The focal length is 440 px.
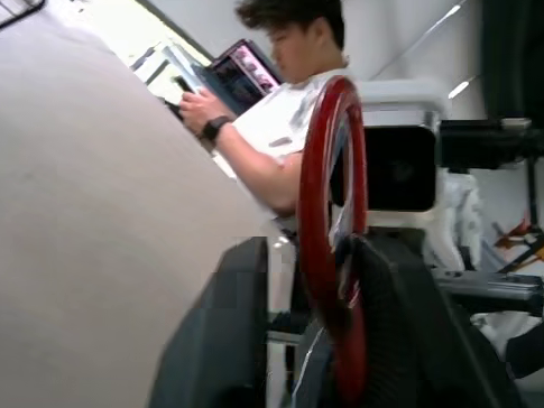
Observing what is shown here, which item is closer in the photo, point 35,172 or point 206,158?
point 35,172

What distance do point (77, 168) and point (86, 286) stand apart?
0.12 meters

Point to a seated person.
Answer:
[273, 118]

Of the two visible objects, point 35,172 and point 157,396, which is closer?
point 157,396

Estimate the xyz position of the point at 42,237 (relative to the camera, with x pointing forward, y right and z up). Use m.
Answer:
(0.239, -0.125, -0.018)

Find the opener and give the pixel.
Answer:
(334, 231)

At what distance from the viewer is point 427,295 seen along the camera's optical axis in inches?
2.77

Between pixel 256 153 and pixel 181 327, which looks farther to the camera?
pixel 256 153

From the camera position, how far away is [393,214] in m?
0.17

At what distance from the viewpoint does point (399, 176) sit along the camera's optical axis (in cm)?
16.4

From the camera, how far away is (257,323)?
6.6cm

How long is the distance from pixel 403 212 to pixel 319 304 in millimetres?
99

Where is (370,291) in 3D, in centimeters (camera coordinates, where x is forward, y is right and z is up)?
(8.1, 1.8, -1.6)

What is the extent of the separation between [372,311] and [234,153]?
0.89m

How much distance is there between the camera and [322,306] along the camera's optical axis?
8.4 centimetres

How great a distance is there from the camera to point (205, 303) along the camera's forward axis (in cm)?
7.1

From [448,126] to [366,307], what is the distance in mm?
119

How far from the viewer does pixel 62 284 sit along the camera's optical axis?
0.22 metres

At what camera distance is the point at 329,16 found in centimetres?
112.8
